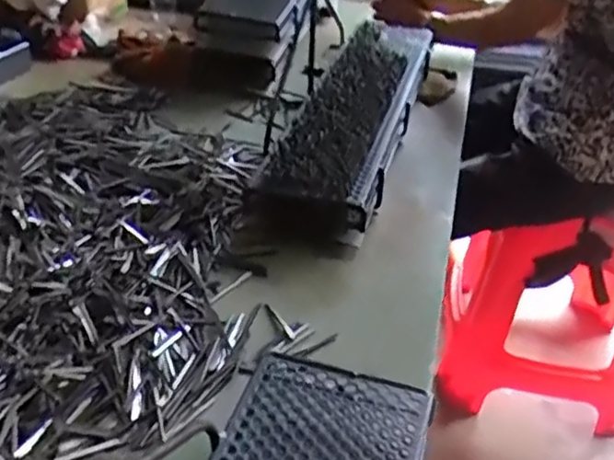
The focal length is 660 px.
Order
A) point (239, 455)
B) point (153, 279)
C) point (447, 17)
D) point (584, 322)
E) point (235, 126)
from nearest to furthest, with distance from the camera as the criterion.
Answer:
point (239, 455) → point (153, 279) → point (235, 126) → point (447, 17) → point (584, 322)

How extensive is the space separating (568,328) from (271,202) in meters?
1.142

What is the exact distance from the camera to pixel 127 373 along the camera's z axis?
0.617m

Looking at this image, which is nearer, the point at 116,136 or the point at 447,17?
the point at 116,136

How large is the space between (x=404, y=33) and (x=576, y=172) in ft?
1.360

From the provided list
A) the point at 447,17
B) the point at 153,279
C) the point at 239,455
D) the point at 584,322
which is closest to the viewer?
the point at 239,455

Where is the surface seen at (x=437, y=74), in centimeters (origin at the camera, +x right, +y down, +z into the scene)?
(24.2, -28.8, 122.2)

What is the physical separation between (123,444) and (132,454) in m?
0.012

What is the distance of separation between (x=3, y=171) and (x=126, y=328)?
0.255 metres

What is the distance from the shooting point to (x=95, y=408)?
1.912ft

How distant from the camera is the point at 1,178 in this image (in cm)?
73.7

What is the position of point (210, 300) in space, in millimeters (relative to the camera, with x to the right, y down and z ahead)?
(-104, 76, 708)

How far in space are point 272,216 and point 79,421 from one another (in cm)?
32.8

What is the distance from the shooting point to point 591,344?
158.3 cm

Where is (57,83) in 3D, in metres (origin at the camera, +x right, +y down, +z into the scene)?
(-0.431, -0.254, 1.140)

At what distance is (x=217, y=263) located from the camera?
30.03 inches

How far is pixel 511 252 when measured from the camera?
124.6 cm

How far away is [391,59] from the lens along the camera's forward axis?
1096 millimetres

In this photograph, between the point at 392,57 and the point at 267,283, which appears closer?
the point at 267,283

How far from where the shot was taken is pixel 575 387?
131.2 centimetres

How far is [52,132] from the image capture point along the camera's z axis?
93.8 centimetres

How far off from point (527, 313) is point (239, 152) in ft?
3.210

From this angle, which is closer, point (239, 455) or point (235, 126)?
point (239, 455)
